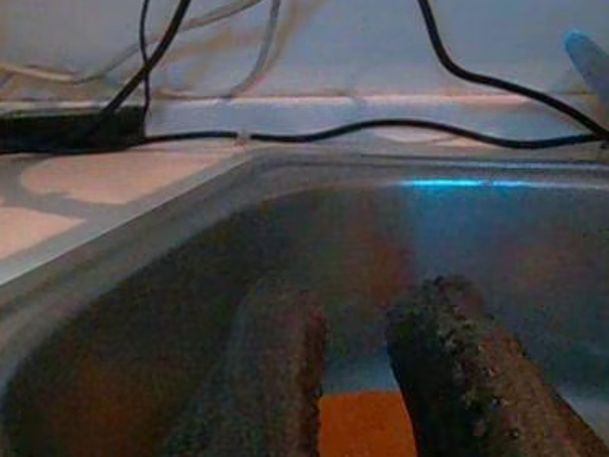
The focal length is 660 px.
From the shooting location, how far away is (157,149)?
21.64 inches

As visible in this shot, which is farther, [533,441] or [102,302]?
[102,302]

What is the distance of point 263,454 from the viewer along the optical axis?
0.204ft

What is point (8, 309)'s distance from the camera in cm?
25.2

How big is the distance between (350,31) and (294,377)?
0.474 m

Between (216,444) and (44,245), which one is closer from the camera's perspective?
(216,444)

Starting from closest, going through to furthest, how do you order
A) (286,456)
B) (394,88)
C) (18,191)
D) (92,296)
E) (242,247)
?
(286,456), (92,296), (242,247), (18,191), (394,88)

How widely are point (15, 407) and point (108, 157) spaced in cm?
35.7

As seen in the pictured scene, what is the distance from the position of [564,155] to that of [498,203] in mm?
69

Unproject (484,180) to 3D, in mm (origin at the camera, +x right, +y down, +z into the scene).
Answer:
(114, -30, 422)

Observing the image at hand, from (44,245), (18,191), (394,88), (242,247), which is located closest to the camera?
(44,245)

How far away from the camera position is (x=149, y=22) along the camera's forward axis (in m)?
0.550

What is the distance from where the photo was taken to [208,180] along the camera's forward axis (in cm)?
43.9

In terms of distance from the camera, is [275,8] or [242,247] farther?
[275,8]

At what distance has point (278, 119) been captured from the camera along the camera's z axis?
1.786 ft

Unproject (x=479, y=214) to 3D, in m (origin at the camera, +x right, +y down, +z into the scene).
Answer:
(0.112, -0.008, 0.422)

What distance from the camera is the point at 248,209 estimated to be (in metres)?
0.400

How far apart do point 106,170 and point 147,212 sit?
0.430 feet

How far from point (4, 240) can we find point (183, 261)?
0.319 ft

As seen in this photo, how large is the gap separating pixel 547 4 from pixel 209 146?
0.895ft

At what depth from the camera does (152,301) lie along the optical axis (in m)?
0.310

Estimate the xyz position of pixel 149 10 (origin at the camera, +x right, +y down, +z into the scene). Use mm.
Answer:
(-127, -177, 548)

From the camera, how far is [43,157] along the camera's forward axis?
0.554 meters
